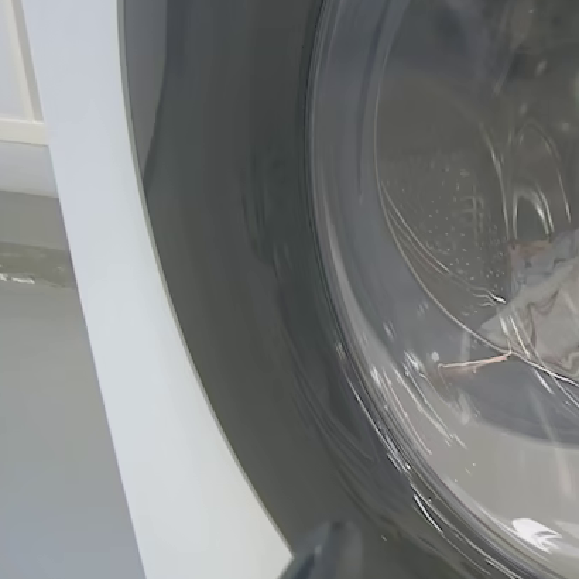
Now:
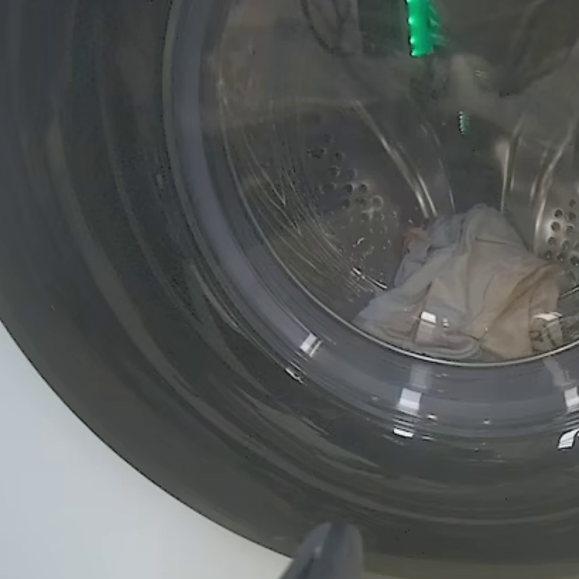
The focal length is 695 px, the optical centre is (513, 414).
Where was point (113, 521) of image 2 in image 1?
[259, 514]
